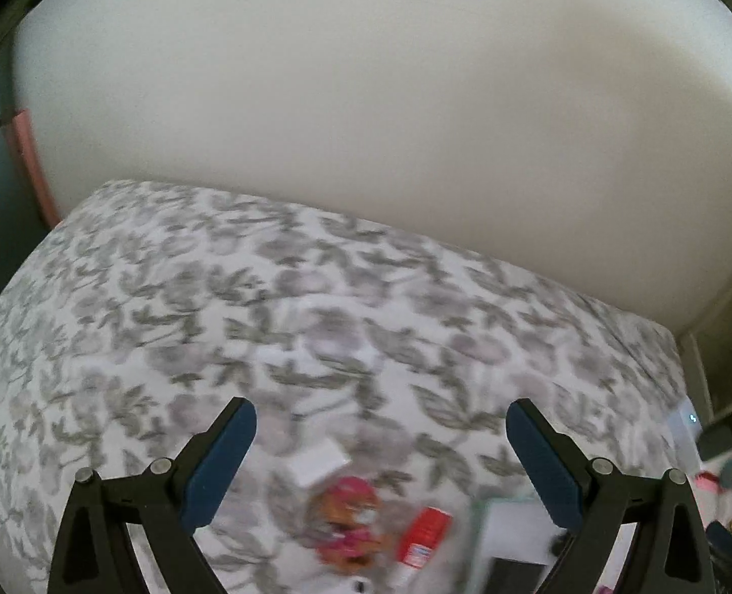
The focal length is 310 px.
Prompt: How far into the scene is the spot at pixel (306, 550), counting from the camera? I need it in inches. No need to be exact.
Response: 7 in

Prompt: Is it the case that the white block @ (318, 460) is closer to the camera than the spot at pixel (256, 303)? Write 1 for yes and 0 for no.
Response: 1

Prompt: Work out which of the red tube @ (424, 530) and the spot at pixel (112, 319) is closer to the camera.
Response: the red tube @ (424, 530)

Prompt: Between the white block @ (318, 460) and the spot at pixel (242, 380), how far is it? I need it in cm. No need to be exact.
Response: 12 cm

